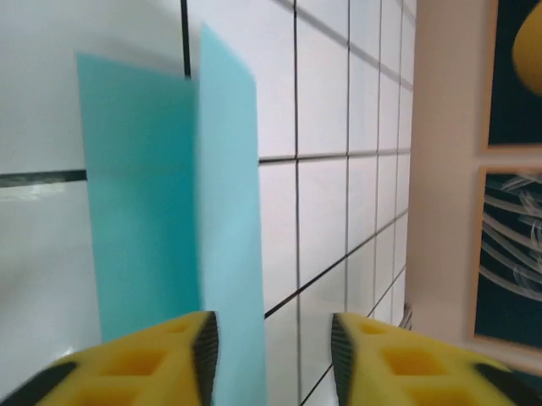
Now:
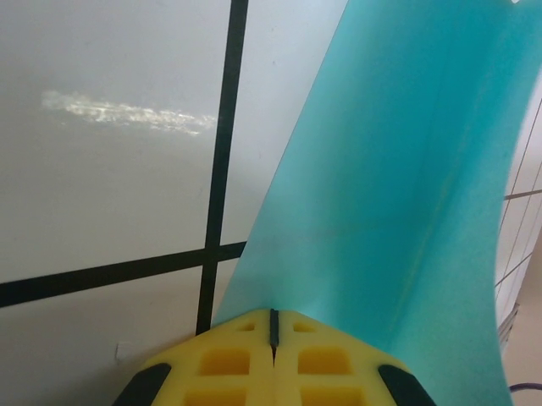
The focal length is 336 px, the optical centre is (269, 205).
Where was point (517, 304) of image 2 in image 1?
[407, 309]
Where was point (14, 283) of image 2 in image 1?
out of view
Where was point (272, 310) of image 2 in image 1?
on the gripper
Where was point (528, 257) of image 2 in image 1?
[402, 272]
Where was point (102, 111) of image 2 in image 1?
out of view
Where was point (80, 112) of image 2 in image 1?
out of view
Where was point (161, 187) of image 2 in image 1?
out of view
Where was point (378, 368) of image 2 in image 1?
on the gripper
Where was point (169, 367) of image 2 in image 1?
on the gripper
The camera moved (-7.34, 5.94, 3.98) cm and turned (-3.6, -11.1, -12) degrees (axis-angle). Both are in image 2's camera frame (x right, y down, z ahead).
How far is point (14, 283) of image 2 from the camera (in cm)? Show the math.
In image 1: out of view, so can't triangulate
Depth by eye ≈ 5.0 cm
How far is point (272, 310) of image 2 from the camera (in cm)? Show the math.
In image 1: it moves with the camera, so can't triangulate
Depth by eye ≈ 8.9 cm
